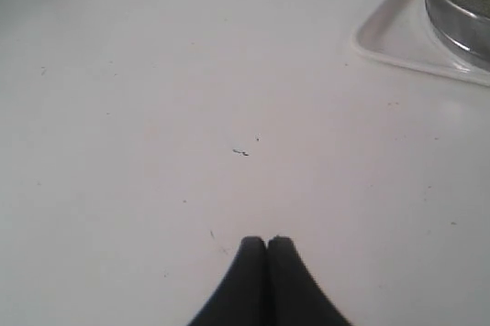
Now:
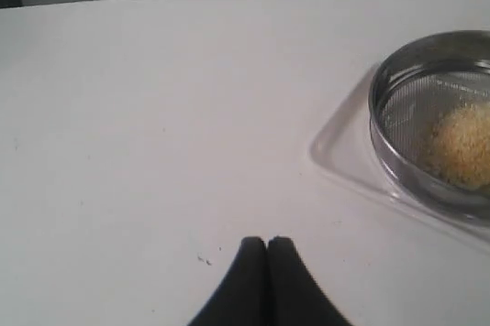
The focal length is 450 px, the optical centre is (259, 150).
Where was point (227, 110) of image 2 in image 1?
[260, 14]
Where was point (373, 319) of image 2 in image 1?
[447, 189]
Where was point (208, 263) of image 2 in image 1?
[245, 154]
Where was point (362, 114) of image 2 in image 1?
[416, 0]
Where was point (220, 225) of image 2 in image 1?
[256, 115]
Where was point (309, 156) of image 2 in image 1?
[355, 43]
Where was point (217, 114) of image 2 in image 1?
[249, 18]
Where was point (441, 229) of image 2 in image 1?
out of view
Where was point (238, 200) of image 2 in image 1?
[275, 91]
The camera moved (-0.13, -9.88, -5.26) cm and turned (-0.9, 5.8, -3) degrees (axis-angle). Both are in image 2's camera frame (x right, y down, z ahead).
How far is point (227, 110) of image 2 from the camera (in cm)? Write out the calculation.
In image 1: (260, 14)
Lens distortion: small
Without the rotation = (260, 14) rotated by (0.9, -5.8, 3) degrees = (222, 5)
Parallax in y = 5 − 110 = -105 px
Pixels from centre = 5 − 150 = -145 px
Depth = (focal length × move down − pixels from centre × move ahead) / parallax = (450 × (-9.88) − (-145) × (-5.26)) / (-105) = (-4446 − 762.7) / (-105) = -5208.7 / (-105) = 49.6 cm
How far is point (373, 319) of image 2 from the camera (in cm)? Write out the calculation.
In image 1: (447, 189)
Lens distortion: small
Without the rotation = (447, 189) rotated by (0.9, -5.8, 3) degrees = (393, 189)
Parallax in y = 189 − 319 = -130 px
Pixels from centre = 189 − 150 = 39 px
Depth = (focal length × move down − pixels from centre × move ahead) / parallax = (450 × (-9.88) − 39 × (-5.26)) / (-130) = (-4446 − (-205.14)) / (-130) = -4240.86 / (-130) = 32.6 cm
